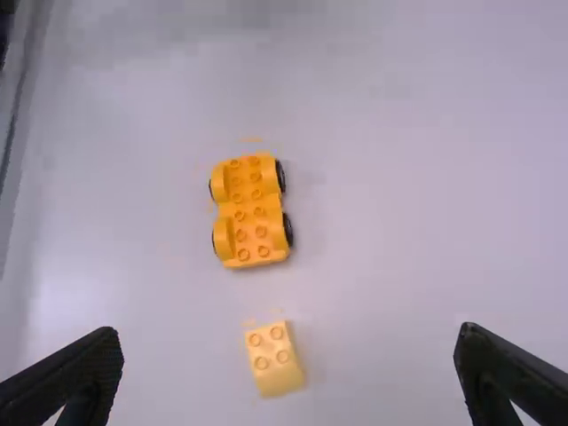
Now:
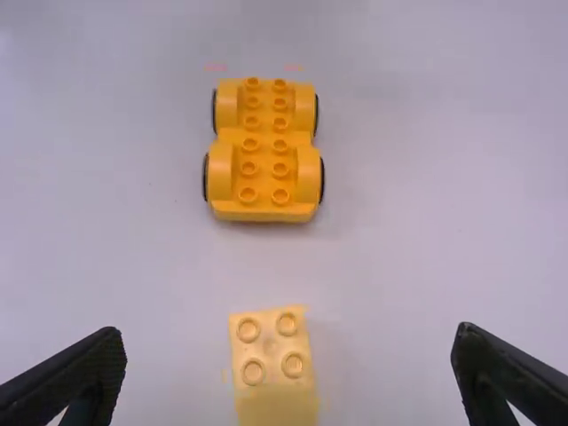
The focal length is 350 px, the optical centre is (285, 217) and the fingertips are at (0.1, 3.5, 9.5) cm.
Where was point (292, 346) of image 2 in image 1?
[281, 345]
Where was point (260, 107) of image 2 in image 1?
[241, 184]
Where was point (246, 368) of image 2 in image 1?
[257, 361]
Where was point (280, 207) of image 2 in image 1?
[264, 257]
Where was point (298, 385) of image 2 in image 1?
[287, 366]
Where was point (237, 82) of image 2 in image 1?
[223, 166]
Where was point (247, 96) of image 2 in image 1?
[231, 177]
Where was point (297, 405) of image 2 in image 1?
[289, 376]
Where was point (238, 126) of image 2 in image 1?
[229, 201]
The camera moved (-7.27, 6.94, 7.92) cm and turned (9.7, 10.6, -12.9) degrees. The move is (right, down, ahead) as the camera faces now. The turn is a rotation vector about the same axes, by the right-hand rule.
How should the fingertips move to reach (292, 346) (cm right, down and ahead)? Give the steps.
Same point in image 1: (281, 345)
Lens distortion: small
Corrected for the turn = (281, 345) rotated by (-9.7, -10.6, 12.9) degrees = (173, 409)
Disparity in x = 173 − 292 = -119 px
Pixels from centre = 173 − 285 = -112 px
Depth = (focal length × move right − pixels from centre × move ahead) ÷ disparity = (350 × (-7.27) − (-112) × 7.92) ÷ (-119) = (-2544.5 − (-887.04)) ÷ (-119) = -1657.46 ÷ (-119) = 13.9 cm
Right of the camera = (x − centre x) × depth ÷ focal length = (292 − 285) × 13.9 ÷ 350 = 0.3 cm
Down from the camera = (y − centre y) × depth ÷ focal length = (346 − 217) × 13.9 ÷ 350 = 5.1 cm
From the fingertips = (right, down, depth) − fingertips = (0.3, 5.1, 13.9) − (0.1, 3.5, 9.5) = (0.2, 1.6, 4.4) cm
Would the fingertips close on that exact spot? no
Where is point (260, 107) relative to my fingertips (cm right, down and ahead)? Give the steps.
Same point in image 1: (241, 184)
Lens distortion: small
Corrected for the turn = (241, 184) rotated by (-9.7, -10.6, 12.9) degrees = (176, 226)
Disparity in y = 226 − 107 = 119 px
Pixels from centre = 226 − 217 = 9 px
Depth = (focal length × move down − pixels from centre × move ahead) ÷ disparity = (350 × 6.94 − 9 × 7.92) ÷ 119 = (2429 − 71.28) ÷ 119 = 2357.72 ÷ 119 = 19.8 cm
Right of the camera = (x − centre x) × depth ÷ focal length = (260 − 285) × 19.8 ÷ 350 = -1.4 cm
Down from the camera = (y − centre y) × depth ÷ focal length = (107 − 217) × 19.8 ÷ 350 = -6.2 cm
From the fingertips = (right, down, depth) − fingertips = (-1.4, -6.2, 19.8) − (0.1, 3.5, 9.5) = (-1.5, -9.7, 10.3) cm
Would the fingertips close on that exact spot? no
